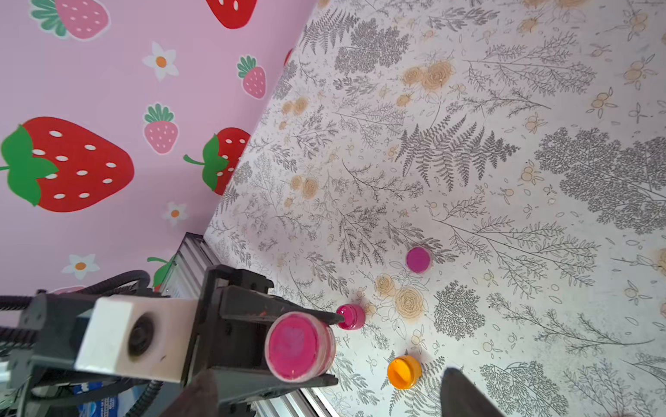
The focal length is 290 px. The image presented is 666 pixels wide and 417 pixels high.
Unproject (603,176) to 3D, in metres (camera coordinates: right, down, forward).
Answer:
(0.276, -0.030, 0.305)

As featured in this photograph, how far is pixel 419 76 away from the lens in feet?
1.534

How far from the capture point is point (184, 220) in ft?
2.389

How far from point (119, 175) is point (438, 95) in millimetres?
623

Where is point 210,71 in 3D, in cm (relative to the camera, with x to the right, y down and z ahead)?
(-26.5, -27.2, 63.3)

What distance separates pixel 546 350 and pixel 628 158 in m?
0.196

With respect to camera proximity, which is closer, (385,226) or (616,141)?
(616,141)

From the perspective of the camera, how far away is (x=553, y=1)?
0.383 metres

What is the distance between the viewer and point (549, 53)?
0.368 metres

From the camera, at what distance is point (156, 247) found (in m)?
0.708

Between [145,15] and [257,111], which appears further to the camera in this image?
[257,111]

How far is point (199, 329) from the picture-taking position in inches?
7.37

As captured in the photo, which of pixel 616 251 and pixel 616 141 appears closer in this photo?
pixel 616 251

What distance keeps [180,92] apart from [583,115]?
0.670m

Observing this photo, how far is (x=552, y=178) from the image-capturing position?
33.0cm

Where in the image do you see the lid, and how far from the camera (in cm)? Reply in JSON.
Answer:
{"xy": [296, 351], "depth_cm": 14.6}

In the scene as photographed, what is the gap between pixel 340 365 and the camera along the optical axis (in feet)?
1.353

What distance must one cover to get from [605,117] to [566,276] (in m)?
0.162
